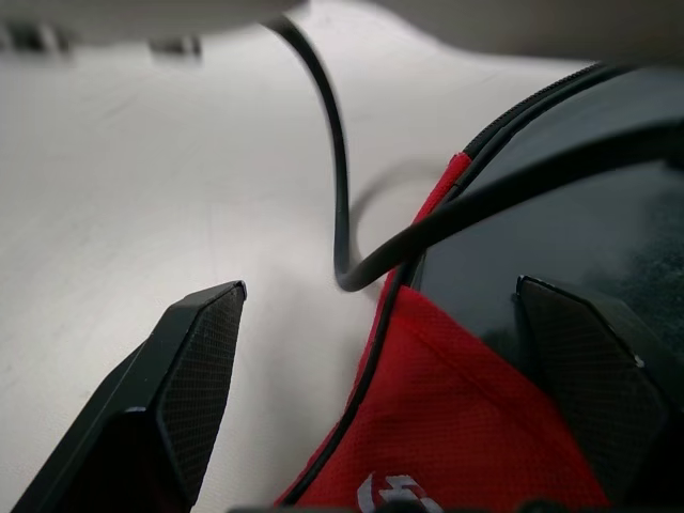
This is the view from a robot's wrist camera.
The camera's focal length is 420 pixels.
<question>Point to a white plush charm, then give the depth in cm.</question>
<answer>Not in this picture.</answer>
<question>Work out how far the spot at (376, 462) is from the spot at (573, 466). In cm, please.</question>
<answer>3.9 centimetres.</answer>
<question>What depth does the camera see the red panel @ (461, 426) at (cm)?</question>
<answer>9.3 centimetres.</answer>
